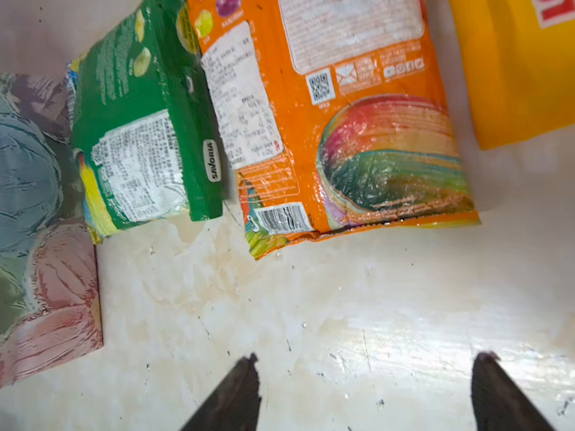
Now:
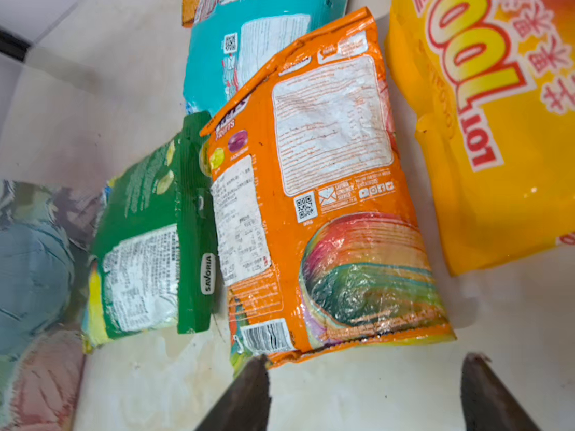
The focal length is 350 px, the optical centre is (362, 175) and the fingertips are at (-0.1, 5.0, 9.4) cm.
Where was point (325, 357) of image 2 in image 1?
[346, 236]
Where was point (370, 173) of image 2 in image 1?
[398, 48]
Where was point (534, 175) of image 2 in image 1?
out of view
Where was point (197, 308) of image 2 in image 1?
[207, 196]
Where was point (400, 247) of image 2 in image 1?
[428, 133]
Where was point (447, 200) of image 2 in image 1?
[486, 69]
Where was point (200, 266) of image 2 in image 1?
[203, 154]
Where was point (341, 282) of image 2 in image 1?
[364, 168]
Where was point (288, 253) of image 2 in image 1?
[302, 137]
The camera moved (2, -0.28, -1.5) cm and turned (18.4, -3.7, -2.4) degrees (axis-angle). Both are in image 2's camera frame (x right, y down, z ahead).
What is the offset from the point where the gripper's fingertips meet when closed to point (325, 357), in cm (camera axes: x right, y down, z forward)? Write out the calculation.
Same point in image 1: (346, 236)
Lens distortion: small
With the camera's turn undone = (346, 236) rotated by (-18.4, 3.7, 2.4) degrees = (363, 363)
Disparity in x = 363 - 325 = 38 px
Pixels from centre = 363 - 362 = 1 px
Depth = (focal length · move right - pixels from centre · move ahead) / disparity = (350 · 2 - 1 · (-1.5)) / 38 = (700 - (-1.5)) / 38 = 701.5 / 38 = 18.5 cm
Right of the camera ≈ -2.0 cm
Down from the camera ≈ 9.0 cm
From the fingertips = (right, down, depth) - fingertips = (-2.0, 9.0, 18.5) - (-0.1, 5.0, 9.4) = (-1.9, 4.0, 9.1) cm
Between the fingers? no
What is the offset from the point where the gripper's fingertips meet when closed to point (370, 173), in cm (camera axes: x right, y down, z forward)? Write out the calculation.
Same point in image 1: (398, 48)
Lens distortion: small
With the camera's turn undone = (398, 48) rotated by (-18.4, 3.7, 2.4) degrees = (421, 167)
Disparity in x = 421 - 370 = 51 px
Pixels from centre = 421 - 362 = 59 px
Depth = (focal length · move right - pixels from centre · move ahead) / disparity = (350 · 2 - 59 · (-1.5)) / 51 = (700 - (-88.5)) / 51 = 788.5 / 51 = 15.5 cm
Right of the camera = (x - centre x) · depth / focal length = (370 - 362) · 15.5 / 350 = 0.4 cm
Down from the camera = (y - centre y) · depth / focal length = (173 - 175) · 15.5 / 350 = -0.1 cm
From the fingertips = (right, down, depth) - fingertips = (0.4, -0.1, 15.5) - (-0.1, 5.0, 9.4) = (0.5, -5.1, 6.1) cm
Between the fingers? no
